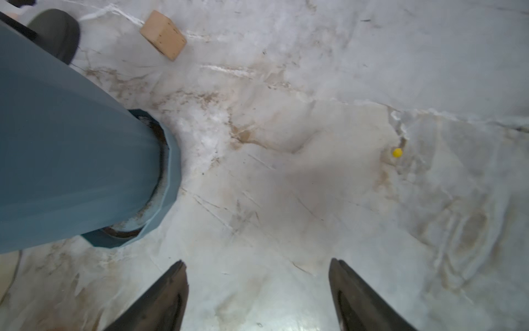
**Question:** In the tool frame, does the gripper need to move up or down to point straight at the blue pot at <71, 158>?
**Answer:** up

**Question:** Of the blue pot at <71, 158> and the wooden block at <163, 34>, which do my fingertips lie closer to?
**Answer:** the blue pot

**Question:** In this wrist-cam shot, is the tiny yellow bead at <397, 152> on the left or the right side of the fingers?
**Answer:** right

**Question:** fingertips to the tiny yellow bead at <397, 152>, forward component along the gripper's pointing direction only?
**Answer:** 7.2 cm

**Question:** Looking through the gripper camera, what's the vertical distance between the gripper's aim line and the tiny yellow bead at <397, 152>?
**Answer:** up: 3.1 cm

